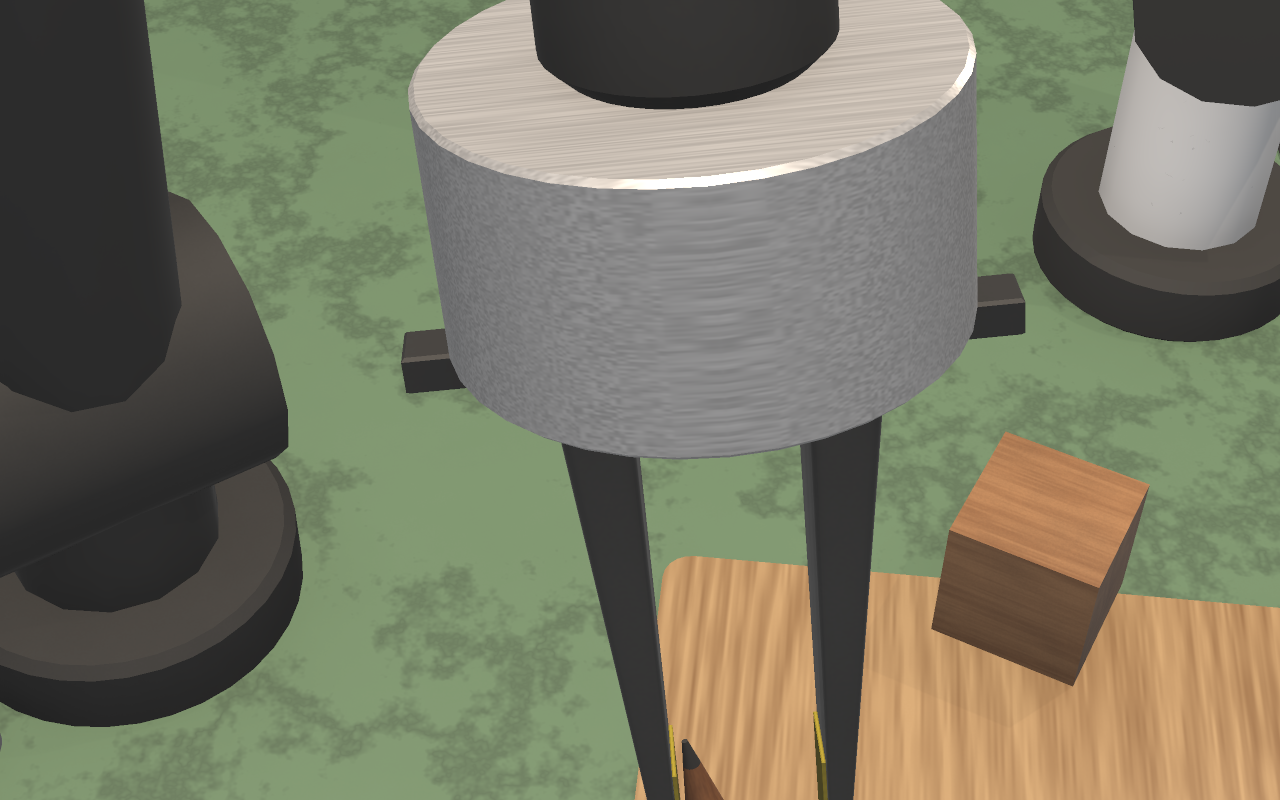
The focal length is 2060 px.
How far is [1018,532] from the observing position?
2.447 feet

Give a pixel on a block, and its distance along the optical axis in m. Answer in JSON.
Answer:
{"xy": [1038, 557], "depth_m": 0.737}

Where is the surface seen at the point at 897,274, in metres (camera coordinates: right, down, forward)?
(0.032, -0.016, 0.259)

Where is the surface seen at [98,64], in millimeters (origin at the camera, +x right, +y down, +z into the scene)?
(-150, -93, 571)

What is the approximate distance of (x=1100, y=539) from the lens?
744mm

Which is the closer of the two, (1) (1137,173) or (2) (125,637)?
(2) (125,637)

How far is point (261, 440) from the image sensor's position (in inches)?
28.14

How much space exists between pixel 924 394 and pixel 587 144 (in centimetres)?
64.0

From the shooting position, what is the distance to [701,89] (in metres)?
0.255

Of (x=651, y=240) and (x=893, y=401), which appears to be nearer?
(x=651, y=240)

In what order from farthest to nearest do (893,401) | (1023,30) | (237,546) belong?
(1023,30) → (237,546) → (893,401)

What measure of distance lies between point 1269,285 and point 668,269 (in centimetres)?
69.5

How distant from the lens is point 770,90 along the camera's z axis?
10.32 inches

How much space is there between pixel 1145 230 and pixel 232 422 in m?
0.419

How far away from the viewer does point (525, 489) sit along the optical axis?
838 millimetres

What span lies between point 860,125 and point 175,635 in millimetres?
536

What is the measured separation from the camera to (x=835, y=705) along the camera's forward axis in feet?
1.060

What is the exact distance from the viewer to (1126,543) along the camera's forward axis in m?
0.762
